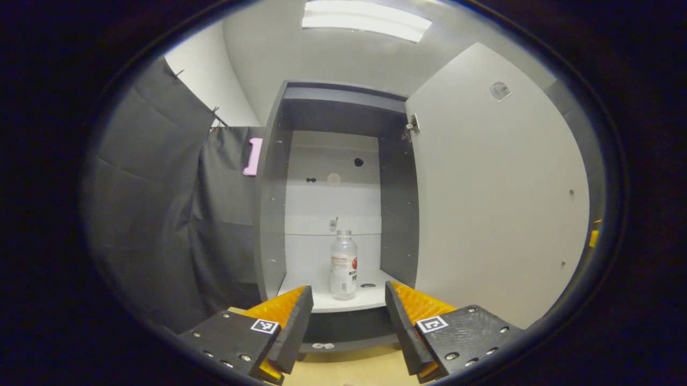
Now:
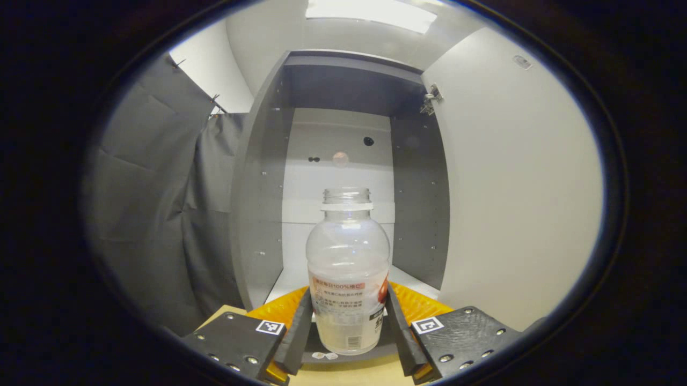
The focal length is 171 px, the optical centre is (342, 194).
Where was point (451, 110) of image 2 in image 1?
[425, 142]
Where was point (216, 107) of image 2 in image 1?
[216, 120]
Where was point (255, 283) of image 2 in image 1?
[270, 287]
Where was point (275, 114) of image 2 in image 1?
[278, 145]
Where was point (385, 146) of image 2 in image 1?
[373, 166]
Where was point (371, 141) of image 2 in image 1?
[361, 162]
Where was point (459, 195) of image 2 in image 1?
[426, 215]
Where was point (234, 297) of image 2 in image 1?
[239, 301]
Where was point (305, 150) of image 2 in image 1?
[303, 171]
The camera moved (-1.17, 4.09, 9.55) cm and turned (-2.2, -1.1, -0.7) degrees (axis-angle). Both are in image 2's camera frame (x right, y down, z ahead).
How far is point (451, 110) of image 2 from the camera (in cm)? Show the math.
Match in image 1: (425, 142)
Lens distortion: too large to triangulate
Estimated depth: about 25.4 cm
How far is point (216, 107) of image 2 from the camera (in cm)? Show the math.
Match in image 1: (216, 120)
Lens distortion: too large to triangulate
Estimated depth: about 103.3 cm
